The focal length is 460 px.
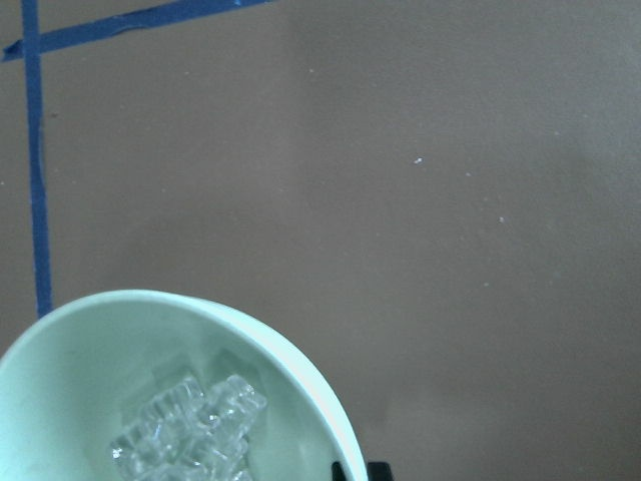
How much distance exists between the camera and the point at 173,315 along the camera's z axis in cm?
16.8

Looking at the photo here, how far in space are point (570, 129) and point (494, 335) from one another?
0.275 ft

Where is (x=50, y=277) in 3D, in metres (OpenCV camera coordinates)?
(-0.136, 0.019, 0.233)

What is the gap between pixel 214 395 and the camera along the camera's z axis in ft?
0.577

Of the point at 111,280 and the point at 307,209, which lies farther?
the point at 111,280

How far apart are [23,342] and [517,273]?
179 mm

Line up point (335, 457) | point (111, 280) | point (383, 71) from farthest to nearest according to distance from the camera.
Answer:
1. point (111, 280)
2. point (383, 71)
3. point (335, 457)

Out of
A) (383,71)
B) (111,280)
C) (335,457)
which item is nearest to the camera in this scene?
(335,457)

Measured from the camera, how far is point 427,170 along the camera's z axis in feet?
0.617

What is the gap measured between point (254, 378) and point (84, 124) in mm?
152

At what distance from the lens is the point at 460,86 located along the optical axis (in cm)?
18.5

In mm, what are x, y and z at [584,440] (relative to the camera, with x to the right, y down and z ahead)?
(99, 76, 174)

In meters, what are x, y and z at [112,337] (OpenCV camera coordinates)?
(-0.076, 0.036, 0.167)

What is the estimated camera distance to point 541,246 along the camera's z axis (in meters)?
0.178

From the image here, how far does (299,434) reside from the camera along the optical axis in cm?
17.5

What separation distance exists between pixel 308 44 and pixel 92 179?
0.404 feet

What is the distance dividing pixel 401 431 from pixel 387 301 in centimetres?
5.3

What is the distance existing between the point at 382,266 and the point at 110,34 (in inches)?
6.75

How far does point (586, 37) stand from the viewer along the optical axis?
0.174 m

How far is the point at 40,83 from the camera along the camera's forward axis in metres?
0.234

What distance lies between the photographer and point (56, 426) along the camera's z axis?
166mm

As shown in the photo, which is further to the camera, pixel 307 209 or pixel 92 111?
pixel 92 111
